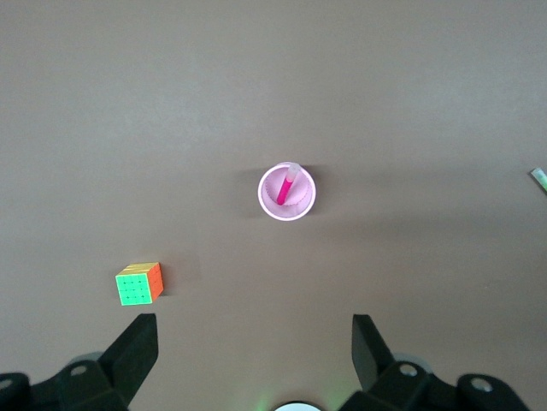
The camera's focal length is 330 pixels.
**Is the colourful cube located at (138,283) in excess of 1.3 metres from the lens? Return JSON.**
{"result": false}

**Does point (409,296) sit beyond the 0.9 metres mark from the camera? Return JSON.**
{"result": false}

**How far does point (231,169) lie from the point of view of this shot (metres)? Return JSON.**
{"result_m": 0.62}

**Depth reading at point (109,384) (metres)? Return JSON.**
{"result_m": 0.11}

**Distance to point (27,268) exceeds distance to point (437,26) by how much (metres)? Return JSON.**
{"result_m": 0.12}

